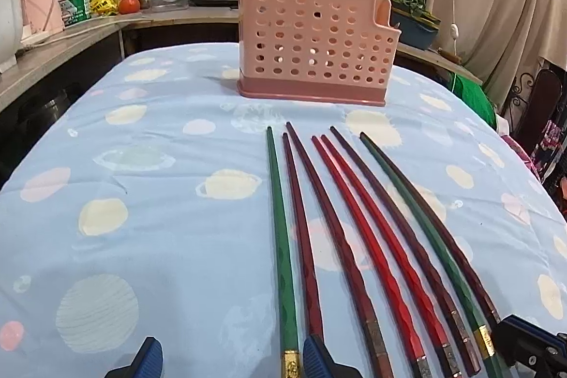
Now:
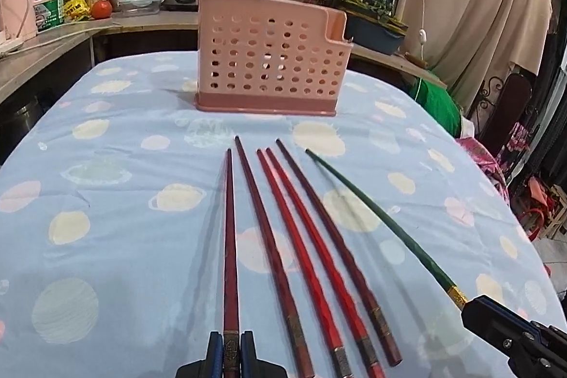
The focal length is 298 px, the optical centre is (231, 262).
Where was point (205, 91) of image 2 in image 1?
[250, 75]
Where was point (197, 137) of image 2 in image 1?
[244, 122]
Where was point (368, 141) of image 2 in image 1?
[422, 132]
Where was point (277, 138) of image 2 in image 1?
[331, 125]
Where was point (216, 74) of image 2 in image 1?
[261, 58]
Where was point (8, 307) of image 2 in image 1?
[28, 307]
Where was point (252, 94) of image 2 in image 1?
[300, 80]
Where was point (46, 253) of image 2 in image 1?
[75, 245]
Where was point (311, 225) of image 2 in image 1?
[380, 217]
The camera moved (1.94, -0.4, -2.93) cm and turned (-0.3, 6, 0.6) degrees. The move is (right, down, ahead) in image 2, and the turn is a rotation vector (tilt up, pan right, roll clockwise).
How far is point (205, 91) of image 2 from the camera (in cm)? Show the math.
Match in image 1: (250, 75)
Lens distortion: too large to triangulate
Depth ≈ 30.6 cm
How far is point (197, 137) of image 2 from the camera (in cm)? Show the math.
Match in image 1: (244, 122)
Lens distortion: too large to triangulate
Depth ≈ 28.3 cm
